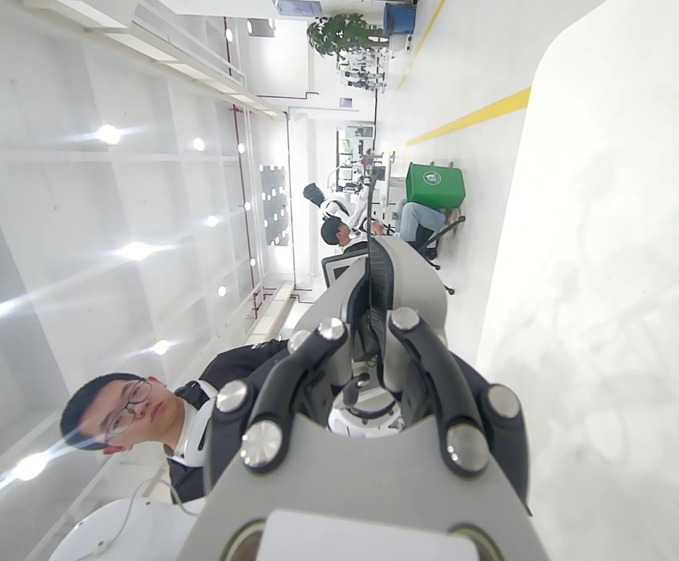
Is the spot at pixel [484, 270] nearer to the camera than the spot at pixel [359, 311], or the other way round?
a) the spot at pixel [359, 311]
b) the spot at pixel [484, 270]
Answer: a
What's the z-distance of the spot at pixel [81, 25] from the camera?
a) 23 feet
b) 12 feet
Answer: b
From where this photo was taken, how far away is the spot at pixel [60, 76]?
a) 11 feet
b) 6 feet
Answer: a
Compute the depth of the spot at pixel [347, 61] in camera coordinates.
a) 8 feet
b) 18 feet
Answer: b
Does the spot at pixel [280, 395] fall at a range of less than 0.3 feet from the camera?
a) No
b) Yes
Answer: b
Distance from the spot at pixel [490, 418] to the spot at pixel [81, 25]?
a) 11 feet
b) 6 feet
c) 20 feet
Answer: c
Say how far the spot at pixel [484, 270] is from the spot at pixel [60, 76].
a) 18 feet
b) 26 feet
Answer: a
